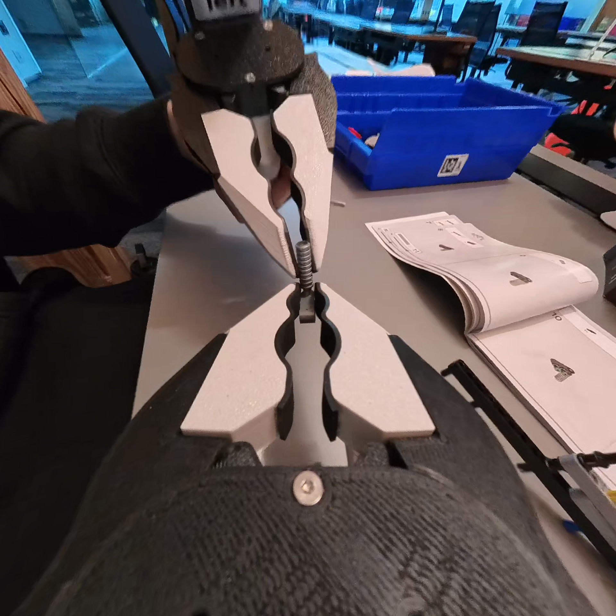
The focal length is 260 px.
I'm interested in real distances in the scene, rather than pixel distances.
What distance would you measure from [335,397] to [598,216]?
1.766 ft

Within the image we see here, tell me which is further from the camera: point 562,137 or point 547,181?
point 562,137

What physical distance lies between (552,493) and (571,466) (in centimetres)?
2.3

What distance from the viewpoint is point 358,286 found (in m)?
0.255

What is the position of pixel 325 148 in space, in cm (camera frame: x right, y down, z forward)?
(0.9, -8.7, 14.0)

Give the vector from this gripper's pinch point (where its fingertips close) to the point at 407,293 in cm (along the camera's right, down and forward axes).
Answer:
(9.7, 0.0, 10.0)

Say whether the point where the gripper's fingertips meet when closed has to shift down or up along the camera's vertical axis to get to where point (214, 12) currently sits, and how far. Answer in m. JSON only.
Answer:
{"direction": "up", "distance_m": 0.155}

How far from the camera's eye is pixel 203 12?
5.81 inches

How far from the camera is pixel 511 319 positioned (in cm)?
21.0

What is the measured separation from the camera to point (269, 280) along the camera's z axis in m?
0.253

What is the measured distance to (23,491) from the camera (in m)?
0.154

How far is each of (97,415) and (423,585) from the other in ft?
0.755

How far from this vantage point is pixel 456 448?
60 millimetres

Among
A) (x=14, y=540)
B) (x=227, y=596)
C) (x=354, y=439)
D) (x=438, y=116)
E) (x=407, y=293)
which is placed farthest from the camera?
(x=438, y=116)

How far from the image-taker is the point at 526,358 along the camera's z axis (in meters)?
0.207

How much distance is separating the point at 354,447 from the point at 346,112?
56.0cm

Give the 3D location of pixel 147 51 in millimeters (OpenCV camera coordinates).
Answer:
(-551, -882, 888)

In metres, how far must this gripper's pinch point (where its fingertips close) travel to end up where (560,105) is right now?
0.491

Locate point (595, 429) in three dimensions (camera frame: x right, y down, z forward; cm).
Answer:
(19.5, 8.2, 17.5)

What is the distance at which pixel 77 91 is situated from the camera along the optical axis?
10.339 ft

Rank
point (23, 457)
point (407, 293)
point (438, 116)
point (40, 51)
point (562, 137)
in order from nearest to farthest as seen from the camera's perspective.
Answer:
point (23, 457) → point (407, 293) → point (438, 116) → point (562, 137) → point (40, 51)

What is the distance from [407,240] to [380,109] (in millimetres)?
337

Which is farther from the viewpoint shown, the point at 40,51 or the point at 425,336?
the point at 40,51

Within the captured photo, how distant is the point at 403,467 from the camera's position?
0.058 m

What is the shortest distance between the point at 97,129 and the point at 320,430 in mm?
290

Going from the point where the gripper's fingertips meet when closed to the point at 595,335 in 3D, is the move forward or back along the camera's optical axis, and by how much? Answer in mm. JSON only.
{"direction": "forward", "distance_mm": 75}

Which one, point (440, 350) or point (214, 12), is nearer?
point (214, 12)
